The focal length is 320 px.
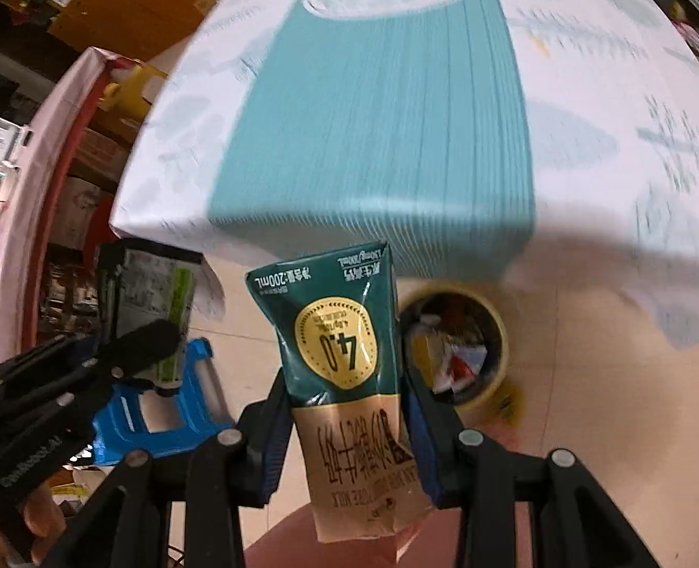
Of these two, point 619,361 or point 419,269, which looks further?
point 619,361

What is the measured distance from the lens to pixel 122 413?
0.635 m

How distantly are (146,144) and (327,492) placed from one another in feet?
1.273

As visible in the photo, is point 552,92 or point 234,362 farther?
point 234,362

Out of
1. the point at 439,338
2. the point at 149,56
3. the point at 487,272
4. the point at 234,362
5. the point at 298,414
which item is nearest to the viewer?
the point at 298,414

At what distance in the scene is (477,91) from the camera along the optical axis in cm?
17.8

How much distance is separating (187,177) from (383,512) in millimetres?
285

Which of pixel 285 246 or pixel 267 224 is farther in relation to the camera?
pixel 285 246

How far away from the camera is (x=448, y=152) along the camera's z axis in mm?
177

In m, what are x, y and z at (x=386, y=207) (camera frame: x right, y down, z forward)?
(0.021, -0.045, 0.184)

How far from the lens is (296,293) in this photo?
11.0 centimetres

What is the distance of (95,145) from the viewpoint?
1233 millimetres

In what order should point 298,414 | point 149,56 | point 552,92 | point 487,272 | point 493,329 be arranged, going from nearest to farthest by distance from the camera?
1. point 298,414
2. point 552,92
3. point 487,272
4. point 493,329
5. point 149,56

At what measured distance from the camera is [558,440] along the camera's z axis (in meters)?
0.634

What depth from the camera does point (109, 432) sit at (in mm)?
572

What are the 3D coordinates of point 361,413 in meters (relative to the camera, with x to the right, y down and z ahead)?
(0.004, 0.042, 0.099)

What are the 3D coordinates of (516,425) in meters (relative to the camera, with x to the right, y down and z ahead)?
(0.428, 0.358, 0.679)

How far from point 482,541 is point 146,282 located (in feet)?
0.503

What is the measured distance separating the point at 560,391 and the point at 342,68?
83.5 cm

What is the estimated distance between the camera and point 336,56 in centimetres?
22.3

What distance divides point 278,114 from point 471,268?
0.200 m

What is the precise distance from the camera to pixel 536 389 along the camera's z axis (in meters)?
0.684

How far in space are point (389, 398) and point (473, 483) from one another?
0.045 m
